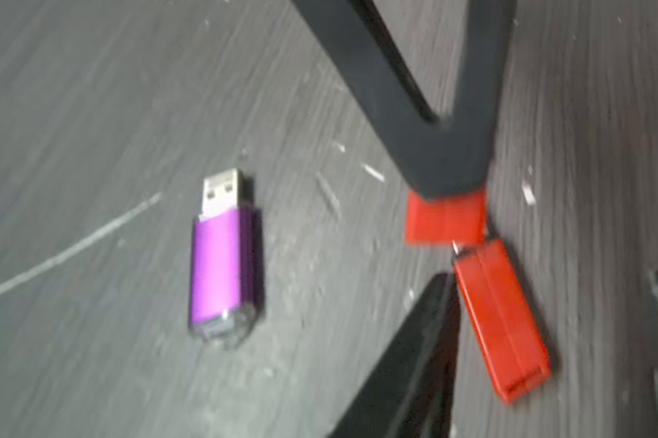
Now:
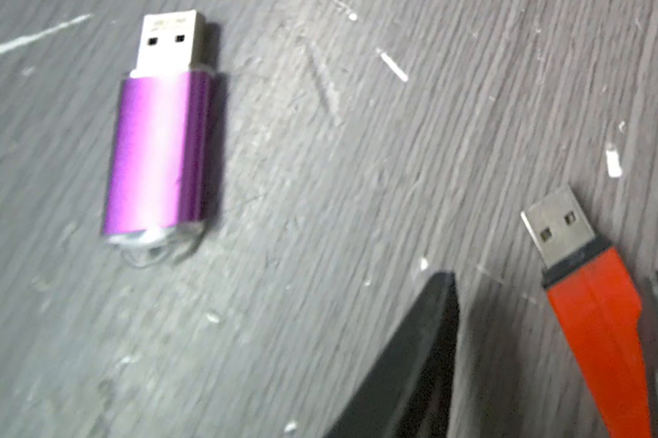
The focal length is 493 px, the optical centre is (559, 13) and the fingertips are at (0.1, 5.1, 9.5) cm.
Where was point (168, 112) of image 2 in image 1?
[226, 235]
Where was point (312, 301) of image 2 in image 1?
[338, 340]
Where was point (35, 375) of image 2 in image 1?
out of view
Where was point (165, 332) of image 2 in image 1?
[236, 390]
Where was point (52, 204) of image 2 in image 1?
[146, 326]
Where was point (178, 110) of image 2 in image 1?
[232, 233]
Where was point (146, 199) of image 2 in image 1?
[217, 292]
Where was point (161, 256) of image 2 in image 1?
[228, 339]
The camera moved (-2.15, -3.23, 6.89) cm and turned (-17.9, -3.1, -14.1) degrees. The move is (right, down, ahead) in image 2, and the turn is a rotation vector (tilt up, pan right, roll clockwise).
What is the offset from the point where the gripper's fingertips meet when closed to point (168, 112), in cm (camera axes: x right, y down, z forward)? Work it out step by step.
Match in image 1: (226, 235)
Lens distortion: small, but non-square pixels can throw off triangulation
Estimated depth ≈ 10.8 cm
Right of the camera ≈ -8.6 cm
Down from the camera ≈ 2.0 cm
From the fingertips = (right, down, depth) - fingertips = (-8.6, 2.0, 10.8) - (0.1, 5.1, 9.5) = (-8.7, -3.1, 1.3) cm
Would the fingertips close on that exact spot? no
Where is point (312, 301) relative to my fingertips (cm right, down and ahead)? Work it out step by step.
Match in image 1: (338, 340)
Lens distortion: small
Corrected for the turn = (338, 340) rotated by (17.9, 3.1, 14.1) degrees = (348, 99)
Shift in y = 99 - 301 = -202 px
Pixels from centre = 99 - 13 = 86 px
Depth = (focal length * move down - pixels from centre * move ahead) / shift = (493 * (-3.23) - 86 * 6.89) / (-202) = (-1592.39 - 592.54) / (-202) = -2184.93 / (-202) = 10.8 cm
Right of the camera ≈ -5.4 cm
Down from the camera ≈ 5.9 cm
From the fingertips = (right, down, depth) - fingertips = (-5.4, 5.9, 10.8) - (0.1, 5.1, 9.5) = (-5.5, 0.8, 1.3) cm
Would the fingertips close on that exact spot? no
